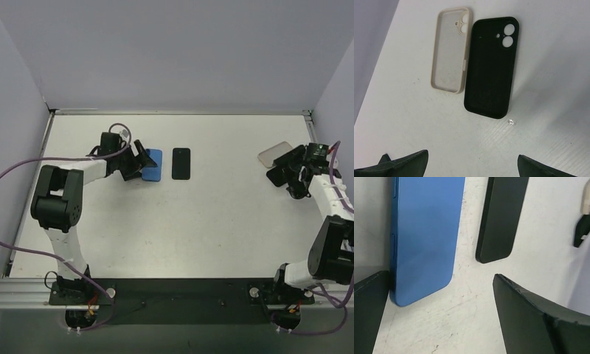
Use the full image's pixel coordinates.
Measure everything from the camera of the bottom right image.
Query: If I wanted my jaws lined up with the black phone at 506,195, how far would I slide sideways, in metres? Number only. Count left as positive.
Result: -0.068
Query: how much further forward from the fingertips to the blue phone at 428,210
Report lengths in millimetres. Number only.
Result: 34
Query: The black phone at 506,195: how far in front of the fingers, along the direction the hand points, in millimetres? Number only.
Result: 110
